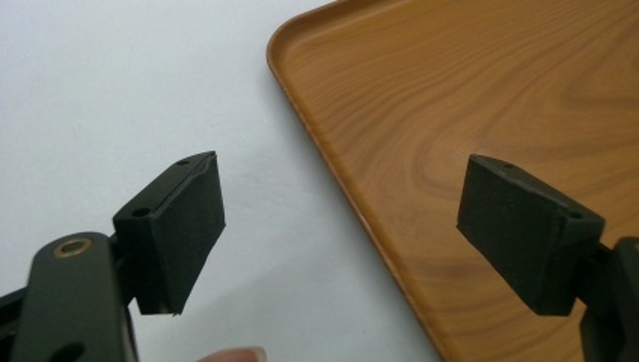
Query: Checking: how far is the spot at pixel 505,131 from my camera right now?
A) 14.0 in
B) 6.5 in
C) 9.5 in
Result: B
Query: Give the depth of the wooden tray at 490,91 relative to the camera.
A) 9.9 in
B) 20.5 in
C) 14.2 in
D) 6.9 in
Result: D
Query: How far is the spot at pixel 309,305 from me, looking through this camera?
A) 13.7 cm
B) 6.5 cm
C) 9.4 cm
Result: A
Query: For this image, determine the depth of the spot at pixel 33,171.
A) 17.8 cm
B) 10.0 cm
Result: A
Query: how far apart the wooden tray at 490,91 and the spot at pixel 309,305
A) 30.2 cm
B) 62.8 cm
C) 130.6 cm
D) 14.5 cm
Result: D
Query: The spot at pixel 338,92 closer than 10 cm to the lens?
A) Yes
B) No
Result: B
